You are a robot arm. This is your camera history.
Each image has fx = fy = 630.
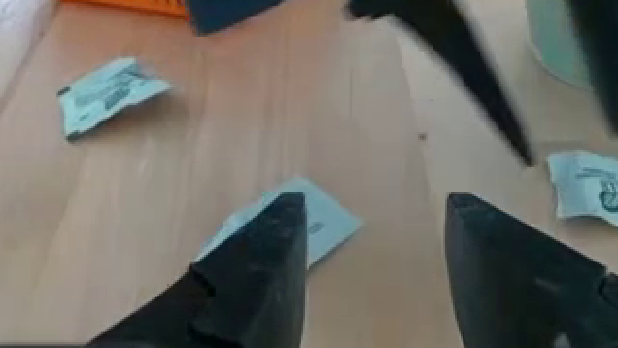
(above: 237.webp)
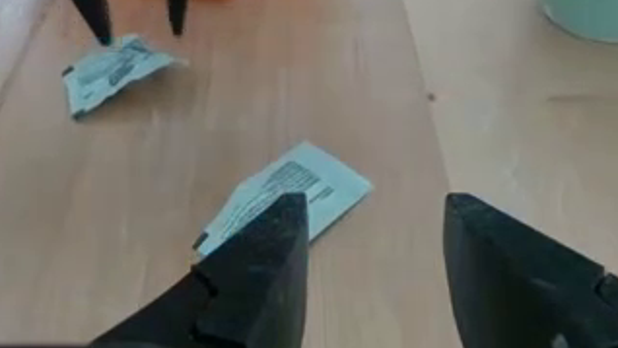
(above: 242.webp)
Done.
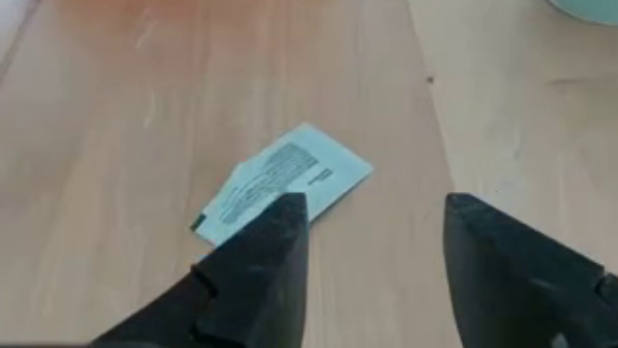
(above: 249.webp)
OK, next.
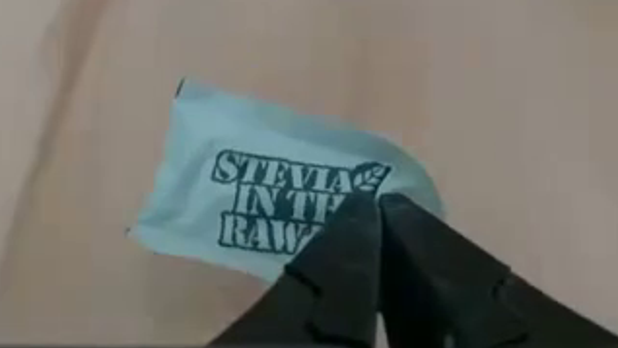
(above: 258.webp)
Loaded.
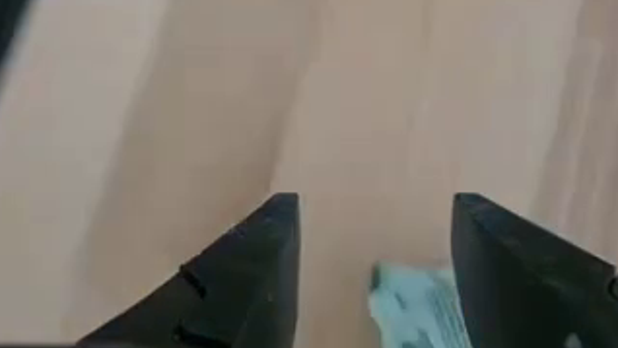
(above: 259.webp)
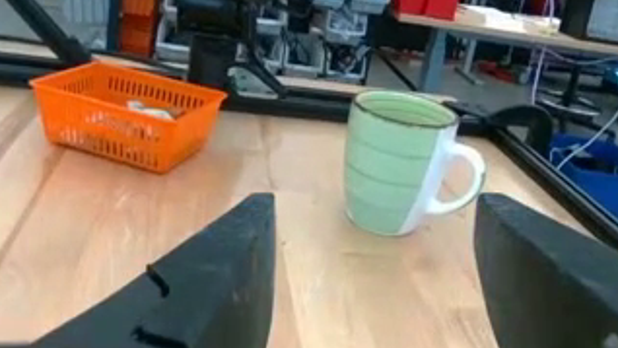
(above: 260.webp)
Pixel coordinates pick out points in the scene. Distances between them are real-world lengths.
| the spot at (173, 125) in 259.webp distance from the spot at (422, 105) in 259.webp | 7.2 centimeters |
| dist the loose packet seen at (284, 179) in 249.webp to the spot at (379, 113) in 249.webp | 4.9 centimeters |
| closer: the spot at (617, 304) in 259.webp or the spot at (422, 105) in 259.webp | the spot at (617, 304) in 259.webp |
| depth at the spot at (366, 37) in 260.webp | 227.7 centimeters |
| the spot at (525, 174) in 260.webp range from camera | 71.3 centimeters |
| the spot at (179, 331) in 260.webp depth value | 6.3 centimeters |
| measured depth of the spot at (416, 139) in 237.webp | 26.3 centimeters |
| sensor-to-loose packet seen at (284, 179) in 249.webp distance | 22.3 centimeters |
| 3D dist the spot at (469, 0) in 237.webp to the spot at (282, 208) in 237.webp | 27.4 centimeters |
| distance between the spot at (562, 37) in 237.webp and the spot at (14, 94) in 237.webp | 25.1 centimeters |
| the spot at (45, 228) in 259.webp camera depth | 18.5 centimeters |
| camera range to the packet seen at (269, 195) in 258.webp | 11.5 centimeters |
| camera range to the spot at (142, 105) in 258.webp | 15.6 centimeters |
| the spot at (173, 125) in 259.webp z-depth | 18.4 centimeters |
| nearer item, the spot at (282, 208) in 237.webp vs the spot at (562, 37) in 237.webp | the spot at (282, 208) in 237.webp |
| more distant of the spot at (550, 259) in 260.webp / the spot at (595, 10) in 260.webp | the spot at (595, 10) in 260.webp |
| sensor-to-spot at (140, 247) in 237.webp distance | 22.8 centimeters |
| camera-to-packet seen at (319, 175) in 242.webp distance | 23.1 centimeters |
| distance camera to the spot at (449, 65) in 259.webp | 17.2 centimeters |
